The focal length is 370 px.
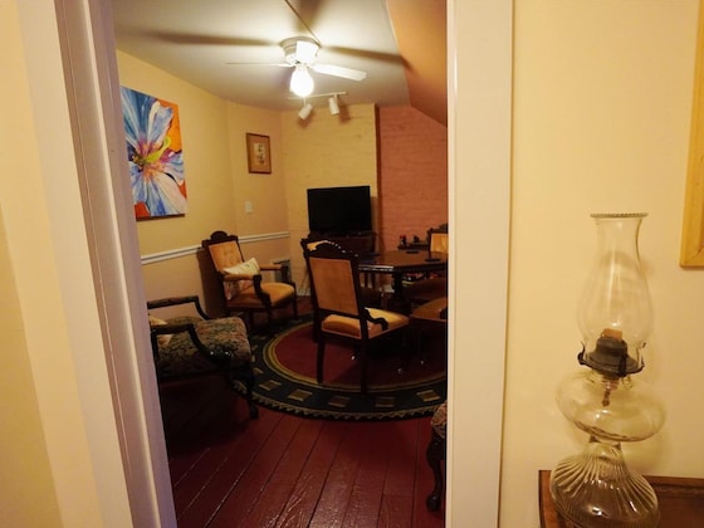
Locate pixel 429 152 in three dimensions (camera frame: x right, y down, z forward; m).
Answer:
(1.04, -1.48, 4.96)

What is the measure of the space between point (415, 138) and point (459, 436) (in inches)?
185

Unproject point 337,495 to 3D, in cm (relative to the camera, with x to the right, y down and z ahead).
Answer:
(-6, 106, 170)

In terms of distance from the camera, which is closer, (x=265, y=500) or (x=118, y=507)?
(x=118, y=507)

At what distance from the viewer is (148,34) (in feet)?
8.97

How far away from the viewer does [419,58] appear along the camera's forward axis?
3079 mm

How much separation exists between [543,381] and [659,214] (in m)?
0.37

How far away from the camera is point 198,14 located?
2.44 m

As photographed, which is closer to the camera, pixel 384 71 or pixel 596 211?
pixel 596 211

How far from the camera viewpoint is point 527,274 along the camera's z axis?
70 centimetres

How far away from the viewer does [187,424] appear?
230 cm

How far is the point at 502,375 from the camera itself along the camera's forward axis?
73 centimetres

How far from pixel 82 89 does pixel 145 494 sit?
1.02m

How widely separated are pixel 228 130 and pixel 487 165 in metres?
4.40

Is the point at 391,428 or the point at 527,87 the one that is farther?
the point at 391,428

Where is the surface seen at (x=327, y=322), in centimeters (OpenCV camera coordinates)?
(-17, 42, 267)

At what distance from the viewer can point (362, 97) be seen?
4.54 metres

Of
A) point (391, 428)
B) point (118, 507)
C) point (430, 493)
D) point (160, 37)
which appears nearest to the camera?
point (118, 507)

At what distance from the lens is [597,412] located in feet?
2.08

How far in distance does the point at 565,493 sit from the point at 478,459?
0.53 feet

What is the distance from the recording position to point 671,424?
0.71 meters

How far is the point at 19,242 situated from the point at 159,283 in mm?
2604

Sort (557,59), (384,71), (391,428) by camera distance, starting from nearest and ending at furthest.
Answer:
(557,59) < (391,428) < (384,71)
